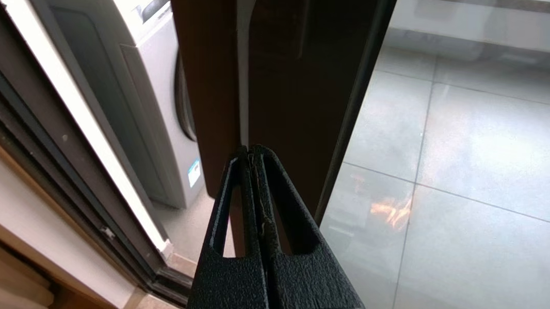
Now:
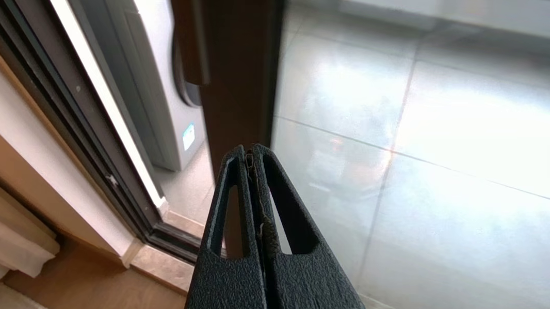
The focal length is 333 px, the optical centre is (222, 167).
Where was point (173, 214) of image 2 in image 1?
[178, 258]
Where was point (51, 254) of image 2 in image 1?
[43, 307]
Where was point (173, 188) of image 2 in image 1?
[177, 228]
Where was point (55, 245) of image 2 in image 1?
[48, 295]
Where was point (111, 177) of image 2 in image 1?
[106, 229]
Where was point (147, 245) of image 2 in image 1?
[149, 294]
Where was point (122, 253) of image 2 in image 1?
[121, 306]
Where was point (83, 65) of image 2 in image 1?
[69, 113]
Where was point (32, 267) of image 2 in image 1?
out of view
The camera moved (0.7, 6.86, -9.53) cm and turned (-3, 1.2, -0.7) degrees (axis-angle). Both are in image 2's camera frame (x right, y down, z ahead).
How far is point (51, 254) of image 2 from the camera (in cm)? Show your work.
Match in image 1: (43, 307)
Lens distortion: small
With the camera's turn undone = (43, 307) rotated by (3, -1.2, 0.7) degrees = (36, 286)
Shift in y = 286 - 254 = 32 px
Pixels from centre = 286 - 167 = 119 px
Depth = (focal length * move down - pixels from centre * move ahead) / shift = (333 * 6.86 - 119 * (-9.53)) / 32 = (2284.38 - (-1134.07)) / 32 = 3418.45 / 32 = 106.8 cm
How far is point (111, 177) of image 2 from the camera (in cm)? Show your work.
Match in image 1: (106, 229)
Lens distortion: small
With the camera's turn undone = (106, 229) rotated by (3, -1.2, 0.7) degrees = (98, 210)
Shift in y = 210 - 177 = 33 px
Pixels from centre = 210 - 167 = 43 px
Depth = (focal length * move down - pixels from centre * move ahead) / shift = (333 * 6.86 - 43 * (-9.53)) / 33 = (2284.38 - (-409.79)) / 33 = 2694.17 / 33 = 81.6 cm
